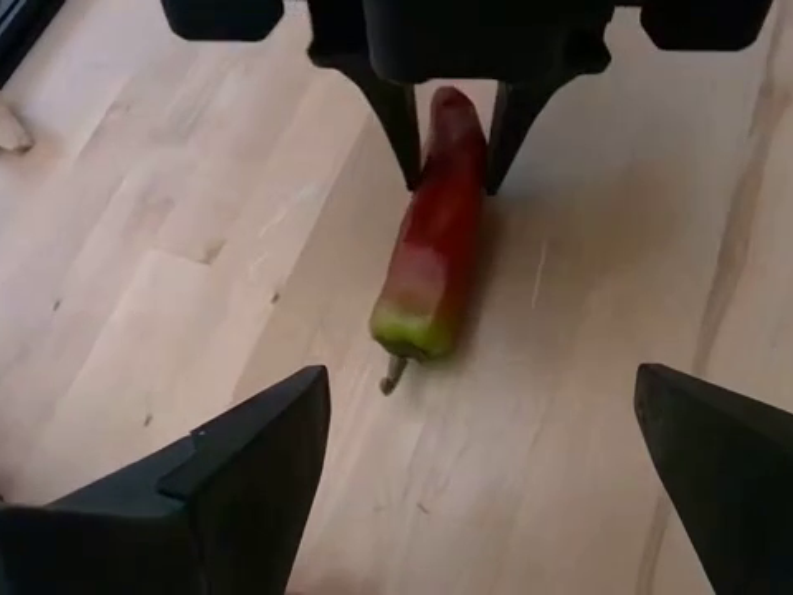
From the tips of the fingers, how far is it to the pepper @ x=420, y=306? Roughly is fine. 10 cm.
